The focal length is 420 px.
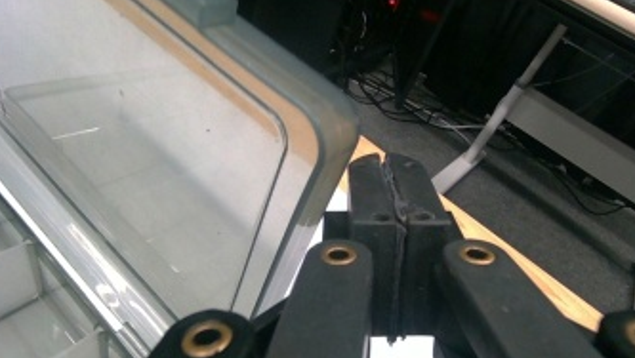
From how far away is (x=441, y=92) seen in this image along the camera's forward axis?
188.0 centimetres

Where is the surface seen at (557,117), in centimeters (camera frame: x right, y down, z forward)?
(82.2, -21.2, 135.2)

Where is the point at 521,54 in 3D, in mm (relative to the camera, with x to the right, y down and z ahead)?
(828, -506, 1604)

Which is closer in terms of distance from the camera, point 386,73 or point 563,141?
point 563,141

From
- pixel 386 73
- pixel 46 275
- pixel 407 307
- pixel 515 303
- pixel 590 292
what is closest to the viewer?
pixel 515 303

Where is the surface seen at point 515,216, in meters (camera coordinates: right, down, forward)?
(0.724, 0.136, 1.468)

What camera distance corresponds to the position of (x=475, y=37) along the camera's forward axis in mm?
1662

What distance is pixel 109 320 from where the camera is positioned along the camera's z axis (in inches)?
6.33

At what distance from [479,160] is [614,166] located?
1.569 feet

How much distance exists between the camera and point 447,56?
176.4 cm

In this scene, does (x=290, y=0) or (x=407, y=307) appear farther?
(x=290, y=0)

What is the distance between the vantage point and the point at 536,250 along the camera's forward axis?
1.365 metres

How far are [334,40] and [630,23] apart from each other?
2.955ft

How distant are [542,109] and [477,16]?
0.507 m

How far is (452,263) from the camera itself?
6.7cm

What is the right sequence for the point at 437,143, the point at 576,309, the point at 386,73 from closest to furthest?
the point at 576,309 → the point at 437,143 → the point at 386,73

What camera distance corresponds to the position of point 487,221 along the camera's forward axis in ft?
4.577

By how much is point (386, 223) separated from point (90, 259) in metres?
0.144

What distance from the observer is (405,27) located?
1832mm

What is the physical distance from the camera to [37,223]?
0.579 feet

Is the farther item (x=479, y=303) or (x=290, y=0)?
(x=290, y=0)

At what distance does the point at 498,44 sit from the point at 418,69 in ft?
1.584

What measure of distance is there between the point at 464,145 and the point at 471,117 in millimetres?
215
